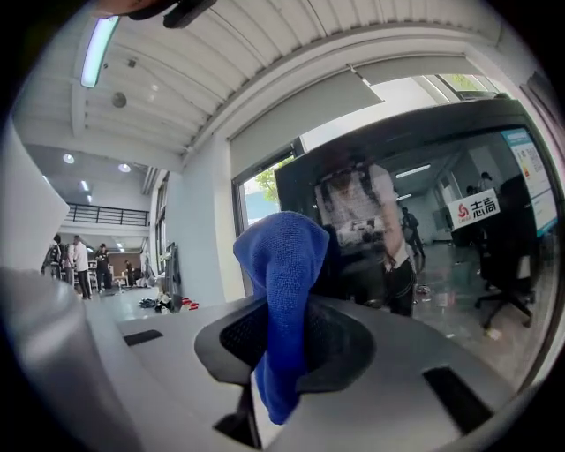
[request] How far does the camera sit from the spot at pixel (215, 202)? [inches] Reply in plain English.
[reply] Looking through the camera, the spot at pixel (215, 202) is about 52.0 in away.
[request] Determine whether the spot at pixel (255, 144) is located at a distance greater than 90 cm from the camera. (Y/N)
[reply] Y.
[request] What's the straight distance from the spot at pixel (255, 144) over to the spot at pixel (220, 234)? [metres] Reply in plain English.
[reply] The direct distance between the spot at pixel (255, 144) and the spot at pixel (220, 234) works out to 1.078 m.
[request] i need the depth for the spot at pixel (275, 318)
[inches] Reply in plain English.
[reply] The camera sees the spot at pixel (275, 318) at a depth of 3.0 in.
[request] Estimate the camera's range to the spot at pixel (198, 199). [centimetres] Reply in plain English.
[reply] The spot at pixel (198, 199) lies at roughly 152.5 cm from the camera.
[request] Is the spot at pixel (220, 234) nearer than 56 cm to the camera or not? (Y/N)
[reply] N.
